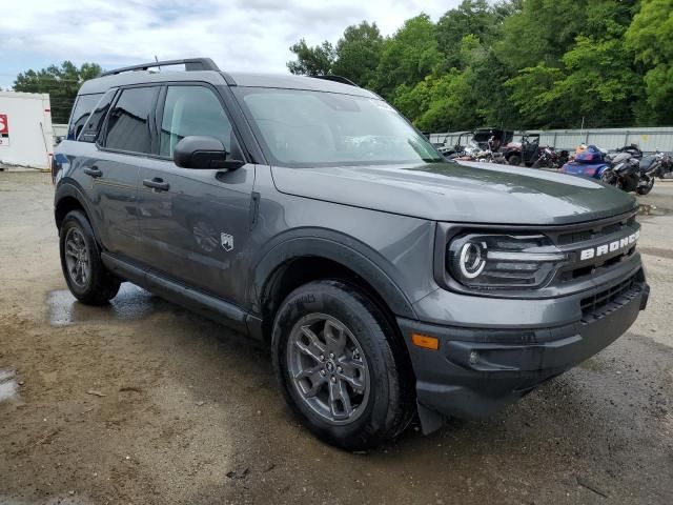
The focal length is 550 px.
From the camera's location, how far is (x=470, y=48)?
56031 mm

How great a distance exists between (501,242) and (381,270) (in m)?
0.51

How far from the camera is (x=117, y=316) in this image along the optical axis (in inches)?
184

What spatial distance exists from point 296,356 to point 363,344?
1.76 ft

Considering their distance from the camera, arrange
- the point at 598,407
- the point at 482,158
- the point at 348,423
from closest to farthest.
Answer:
the point at 348,423, the point at 598,407, the point at 482,158

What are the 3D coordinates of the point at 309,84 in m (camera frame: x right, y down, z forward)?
(-0.18, -1.14, 3.73)

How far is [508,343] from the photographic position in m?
2.15

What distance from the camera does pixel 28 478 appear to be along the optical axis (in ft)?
8.25

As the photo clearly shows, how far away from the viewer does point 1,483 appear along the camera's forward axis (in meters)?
2.47

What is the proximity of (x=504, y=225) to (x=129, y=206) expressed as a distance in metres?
2.73

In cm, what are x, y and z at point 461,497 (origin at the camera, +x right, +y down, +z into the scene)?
(55, 108, 243)

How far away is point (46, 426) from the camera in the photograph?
2.95 meters

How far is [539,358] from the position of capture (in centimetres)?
218

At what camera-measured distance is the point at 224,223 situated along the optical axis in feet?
10.2

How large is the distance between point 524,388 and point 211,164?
191cm

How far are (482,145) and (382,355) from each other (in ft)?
82.1

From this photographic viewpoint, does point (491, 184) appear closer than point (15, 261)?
Yes

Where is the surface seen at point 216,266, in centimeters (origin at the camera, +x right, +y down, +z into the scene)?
(-71, 8, 322)

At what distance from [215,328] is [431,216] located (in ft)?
8.77

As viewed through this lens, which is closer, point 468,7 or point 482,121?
point 482,121

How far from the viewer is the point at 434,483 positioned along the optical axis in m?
2.52

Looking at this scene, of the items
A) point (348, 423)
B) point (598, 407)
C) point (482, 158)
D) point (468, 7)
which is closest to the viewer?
point (348, 423)

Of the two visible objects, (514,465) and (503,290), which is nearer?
(503,290)
